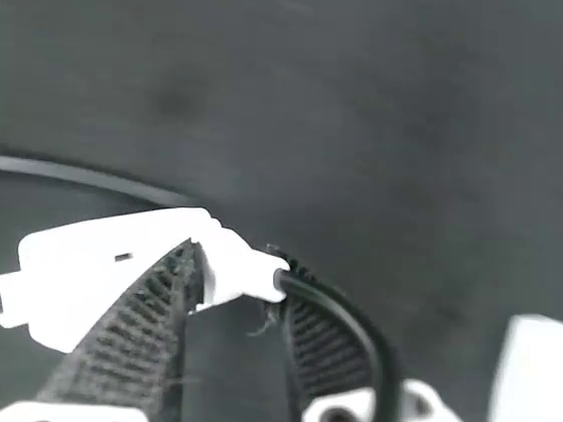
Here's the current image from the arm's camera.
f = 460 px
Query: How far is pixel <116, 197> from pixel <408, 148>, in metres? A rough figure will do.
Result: 0.10
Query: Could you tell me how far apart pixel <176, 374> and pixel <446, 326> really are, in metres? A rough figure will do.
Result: 0.13
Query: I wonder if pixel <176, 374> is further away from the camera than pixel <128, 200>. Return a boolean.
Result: false
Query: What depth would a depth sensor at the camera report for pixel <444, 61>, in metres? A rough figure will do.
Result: 0.17
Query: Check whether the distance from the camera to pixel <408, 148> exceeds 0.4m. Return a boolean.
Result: false
